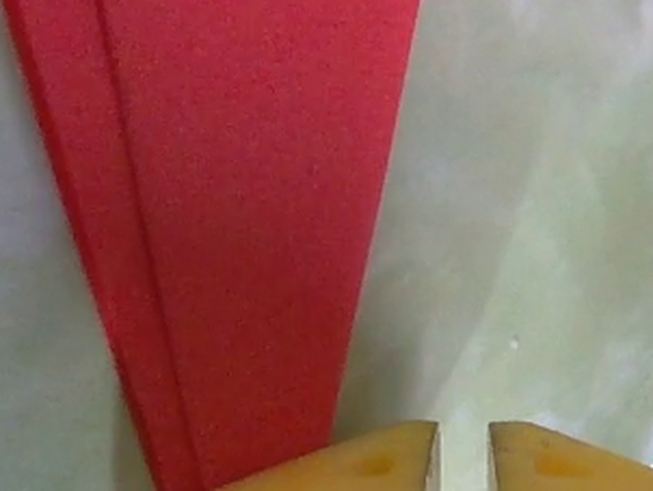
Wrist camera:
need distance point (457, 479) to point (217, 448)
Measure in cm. 4.2 cm
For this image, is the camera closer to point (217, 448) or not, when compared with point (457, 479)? Yes
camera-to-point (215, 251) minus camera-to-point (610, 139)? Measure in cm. -3.9 cm
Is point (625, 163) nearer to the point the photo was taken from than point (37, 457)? No
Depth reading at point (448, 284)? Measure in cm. 9.4 cm
